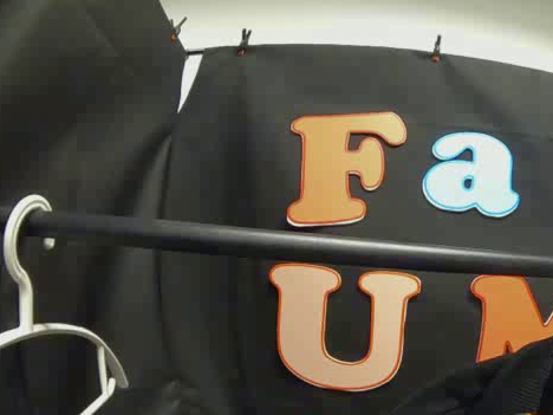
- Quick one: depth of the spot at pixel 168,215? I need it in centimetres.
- 92.8 cm.
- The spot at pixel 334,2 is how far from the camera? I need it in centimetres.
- 163.8 cm.
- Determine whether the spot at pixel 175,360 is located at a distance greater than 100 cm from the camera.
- No.
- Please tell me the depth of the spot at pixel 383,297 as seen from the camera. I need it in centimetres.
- 73.1 cm.
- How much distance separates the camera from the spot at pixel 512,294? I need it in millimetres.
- 648 mm.
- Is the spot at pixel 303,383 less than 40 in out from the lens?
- Yes.
